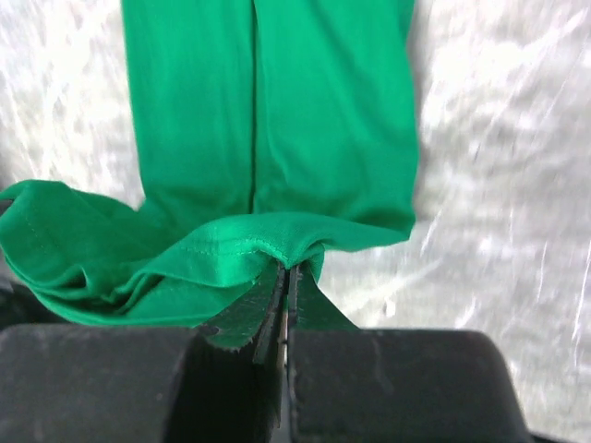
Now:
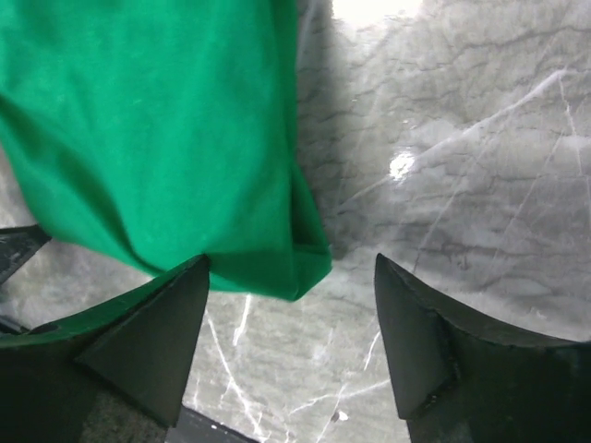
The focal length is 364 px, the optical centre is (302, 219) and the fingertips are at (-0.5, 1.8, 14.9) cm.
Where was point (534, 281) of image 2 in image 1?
[559, 154]
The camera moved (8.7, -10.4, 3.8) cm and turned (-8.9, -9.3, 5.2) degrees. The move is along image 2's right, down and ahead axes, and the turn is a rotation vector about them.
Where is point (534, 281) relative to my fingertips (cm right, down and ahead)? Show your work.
In image 1: (559, 154)
Lens distortion: small
Corrected for the turn = (559, 154) rotated by (8.9, 9.3, -5.2) degrees = (666, 47)
Parallax in y = 47 − 281 = -234 px
Pixels from centre = 47 − 219 = -172 px
Depth = (focal length × move down − pixels from centre × move ahead) ÷ parallax = (364 × (-10.4) − (-172) × 3.8) ÷ (-234) = (-3785.6 − (-653.6)) ÷ (-234) = -3132 ÷ (-234) = 13.4 cm
Right of the camera = (x − centre x) × depth ÷ focal length = (534 − 302) × 13.4 ÷ 364 = 8.5 cm
Down from the camera = (y − centre y) × depth ÷ focal length = (281 − 219) × 13.4 ÷ 364 = 2.3 cm
From the fingertips = (right, down, depth) − fingertips = (8.5, 2.3, 13.4) − (-0.5, 1.8, 14.9) = (9.0, 0.5, -1.5) cm
Would closing now pinch that exact spot? no
